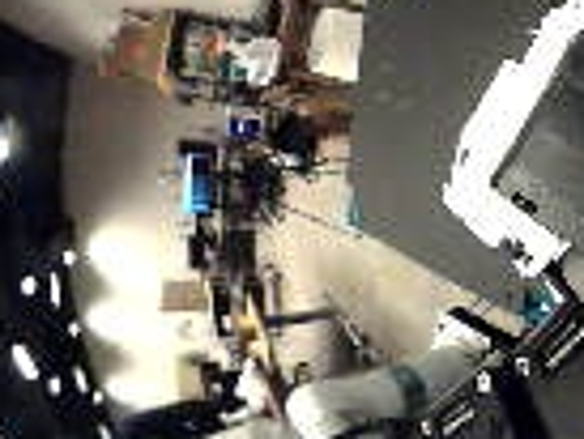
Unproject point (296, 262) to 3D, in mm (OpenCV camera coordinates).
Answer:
(38, 489, 3940)

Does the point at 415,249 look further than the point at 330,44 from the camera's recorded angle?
No

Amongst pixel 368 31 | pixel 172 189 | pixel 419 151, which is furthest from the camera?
pixel 172 189

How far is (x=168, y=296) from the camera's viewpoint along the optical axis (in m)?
6.006

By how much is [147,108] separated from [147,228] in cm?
202.8

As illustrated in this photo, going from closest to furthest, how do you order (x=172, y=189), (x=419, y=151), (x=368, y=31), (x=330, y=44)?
(x=419, y=151), (x=368, y=31), (x=330, y=44), (x=172, y=189)

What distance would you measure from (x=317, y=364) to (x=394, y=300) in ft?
6.570

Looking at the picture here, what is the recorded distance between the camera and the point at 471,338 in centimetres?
52.9

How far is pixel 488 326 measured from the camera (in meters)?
0.530

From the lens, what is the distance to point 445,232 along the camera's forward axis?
1.644 ft

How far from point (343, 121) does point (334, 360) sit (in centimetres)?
227.4

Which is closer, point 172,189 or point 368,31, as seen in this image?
point 368,31

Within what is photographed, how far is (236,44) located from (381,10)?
2.767 ft

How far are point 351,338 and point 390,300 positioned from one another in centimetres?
87.2

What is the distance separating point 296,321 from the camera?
9.144 ft

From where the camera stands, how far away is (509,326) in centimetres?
115.6

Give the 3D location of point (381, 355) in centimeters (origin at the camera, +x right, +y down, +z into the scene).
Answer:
(55.0, 98.8, 226.7)

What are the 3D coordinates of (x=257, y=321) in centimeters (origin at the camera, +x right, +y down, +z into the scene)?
(-28.9, 78.8, 265.4)

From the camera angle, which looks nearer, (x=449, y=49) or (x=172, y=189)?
(x=449, y=49)

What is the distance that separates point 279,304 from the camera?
4904 millimetres

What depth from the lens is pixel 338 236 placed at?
277.4 centimetres

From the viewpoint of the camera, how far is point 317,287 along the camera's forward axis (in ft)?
10.913

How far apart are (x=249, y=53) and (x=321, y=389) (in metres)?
1.281
